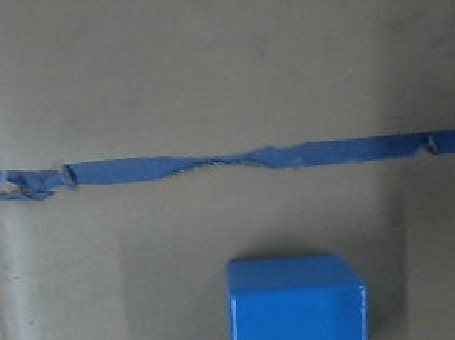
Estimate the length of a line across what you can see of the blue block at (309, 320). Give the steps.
Actual span ≈ 4.8 cm
Edge pixels: (229, 325), (366, 318)
Apparent span = √((366 - 229)² + (325 - 318)²) = 137 px
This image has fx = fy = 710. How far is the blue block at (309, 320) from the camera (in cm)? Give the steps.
Depth = focal length · actual span / apparent span = 710 · 4.8 / 137 = 24.9 cm
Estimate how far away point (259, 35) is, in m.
0.28
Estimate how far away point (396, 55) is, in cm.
28.5
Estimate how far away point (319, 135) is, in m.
0.29
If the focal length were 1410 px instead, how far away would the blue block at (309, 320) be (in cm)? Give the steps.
Depth = focal length · actual span / apparent span = 1410 · 4.8 / 137 = 49.4 cm
